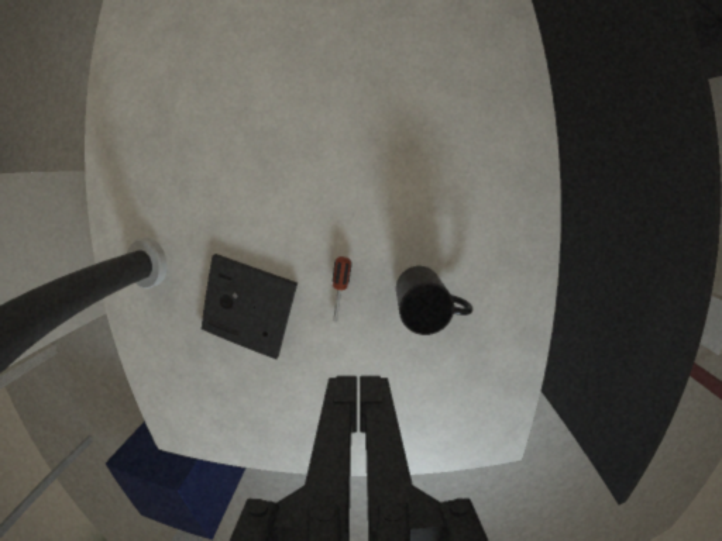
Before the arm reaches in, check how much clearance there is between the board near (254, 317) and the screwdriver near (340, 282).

Roughly 5 cm.

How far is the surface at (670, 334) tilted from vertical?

Roughly 0°.

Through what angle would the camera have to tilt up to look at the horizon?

Roughly 76°.

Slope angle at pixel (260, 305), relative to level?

Roughly 0°.

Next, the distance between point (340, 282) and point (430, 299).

Roughly 14 cm.

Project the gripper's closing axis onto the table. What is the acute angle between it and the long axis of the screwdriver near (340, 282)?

Roughly 82°.

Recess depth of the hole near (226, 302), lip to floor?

Roughly 1 cm.

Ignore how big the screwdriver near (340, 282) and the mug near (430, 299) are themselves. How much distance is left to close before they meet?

Roughly 7 cm.

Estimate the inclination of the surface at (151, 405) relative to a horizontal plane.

Roughly 0°.

